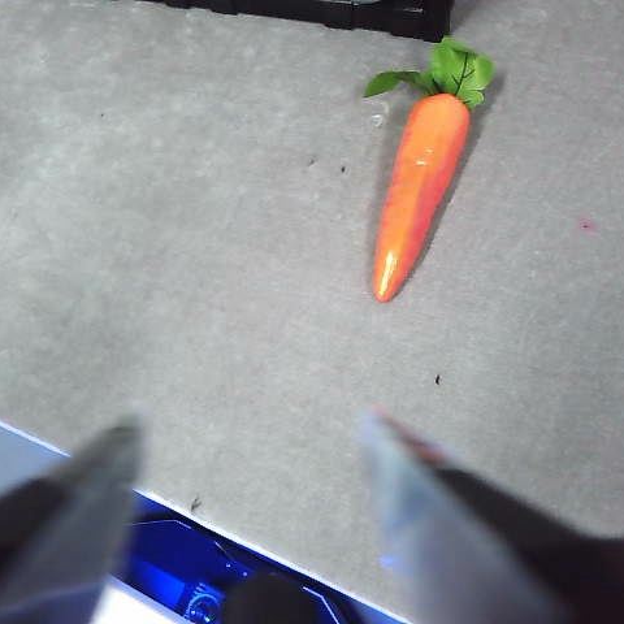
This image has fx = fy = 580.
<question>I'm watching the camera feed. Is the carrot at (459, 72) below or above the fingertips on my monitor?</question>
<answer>above</answer>
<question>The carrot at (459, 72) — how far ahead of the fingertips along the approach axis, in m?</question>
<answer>roughly 0.305 m</answer>
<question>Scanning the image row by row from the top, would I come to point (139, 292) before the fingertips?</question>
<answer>yes</answer>
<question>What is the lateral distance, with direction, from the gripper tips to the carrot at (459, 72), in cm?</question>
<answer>13.5 cm to the right</answer>
